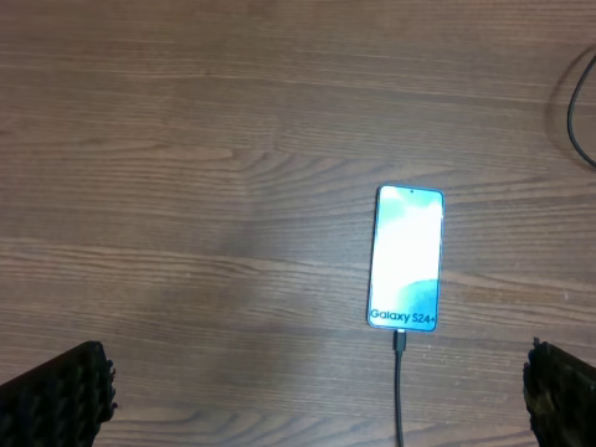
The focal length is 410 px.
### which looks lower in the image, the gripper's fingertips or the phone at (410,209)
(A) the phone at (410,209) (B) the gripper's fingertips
B

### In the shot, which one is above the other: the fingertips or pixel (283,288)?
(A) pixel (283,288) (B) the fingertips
A

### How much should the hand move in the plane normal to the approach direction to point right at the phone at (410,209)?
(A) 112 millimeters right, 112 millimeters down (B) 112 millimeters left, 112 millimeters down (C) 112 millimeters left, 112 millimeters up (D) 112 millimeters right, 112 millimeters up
A

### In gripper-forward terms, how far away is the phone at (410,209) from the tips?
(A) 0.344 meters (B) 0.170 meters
A

